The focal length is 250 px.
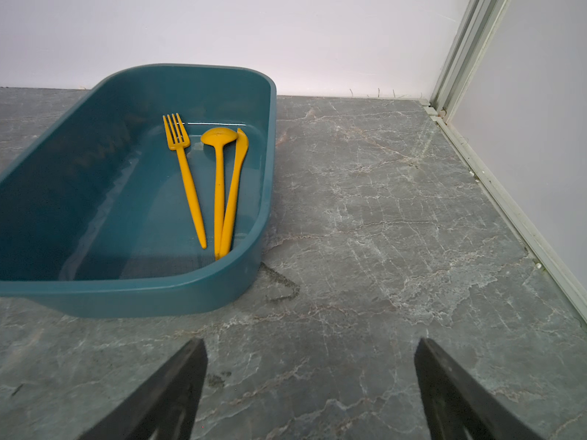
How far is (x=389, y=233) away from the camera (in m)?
0.22

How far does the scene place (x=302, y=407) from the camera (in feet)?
0.48

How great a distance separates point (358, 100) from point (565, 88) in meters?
0.23

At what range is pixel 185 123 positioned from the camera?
0.30m

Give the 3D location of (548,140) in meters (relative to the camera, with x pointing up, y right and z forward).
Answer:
(0.078, 0.268, 0.237)

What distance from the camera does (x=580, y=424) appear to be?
138mm

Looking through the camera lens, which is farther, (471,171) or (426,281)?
(471,171)

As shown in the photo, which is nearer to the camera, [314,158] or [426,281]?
[426,281]

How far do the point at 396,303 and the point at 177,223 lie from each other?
191mm

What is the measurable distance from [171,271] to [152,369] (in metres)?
0.06

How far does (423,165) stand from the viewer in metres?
0.28

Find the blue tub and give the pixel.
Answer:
[106,297]

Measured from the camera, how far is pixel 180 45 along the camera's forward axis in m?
0.36

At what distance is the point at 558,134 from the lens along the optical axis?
0.23m

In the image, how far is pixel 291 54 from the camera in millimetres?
370

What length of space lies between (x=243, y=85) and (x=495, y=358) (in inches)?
12.71

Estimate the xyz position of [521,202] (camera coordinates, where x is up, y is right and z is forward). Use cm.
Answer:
(1.9, 25.9, 26.1)

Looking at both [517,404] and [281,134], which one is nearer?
[517,404]
